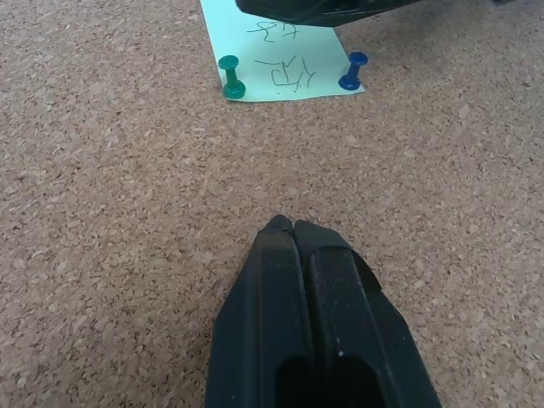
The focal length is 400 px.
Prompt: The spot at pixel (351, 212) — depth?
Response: 0.115m

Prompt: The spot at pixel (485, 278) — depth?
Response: 0.108m

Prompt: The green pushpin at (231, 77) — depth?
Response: 0.131m

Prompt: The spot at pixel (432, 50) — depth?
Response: 0.163m

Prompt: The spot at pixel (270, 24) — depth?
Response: 0.162m

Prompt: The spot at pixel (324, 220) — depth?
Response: 0.113m

